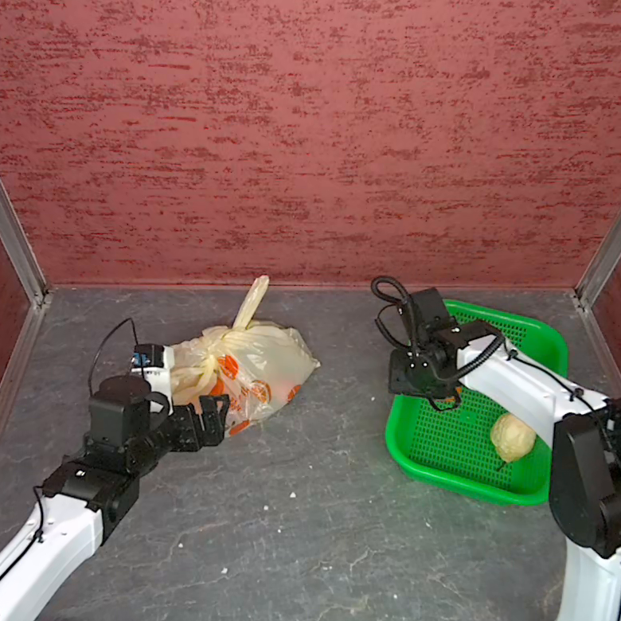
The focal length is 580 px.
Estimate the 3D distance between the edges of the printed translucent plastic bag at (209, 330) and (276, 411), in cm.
18.2
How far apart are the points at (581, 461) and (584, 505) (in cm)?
4.3
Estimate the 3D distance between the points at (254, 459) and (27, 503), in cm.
37.2
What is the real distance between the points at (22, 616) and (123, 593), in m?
0.388
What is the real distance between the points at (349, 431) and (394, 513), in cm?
16.6
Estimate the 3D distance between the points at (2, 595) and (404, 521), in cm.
61.5
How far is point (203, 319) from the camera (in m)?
1.189
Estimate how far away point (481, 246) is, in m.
1.187
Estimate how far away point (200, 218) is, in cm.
113.1
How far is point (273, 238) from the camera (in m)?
1.168
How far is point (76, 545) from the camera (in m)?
0.545
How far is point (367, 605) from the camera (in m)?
0.834
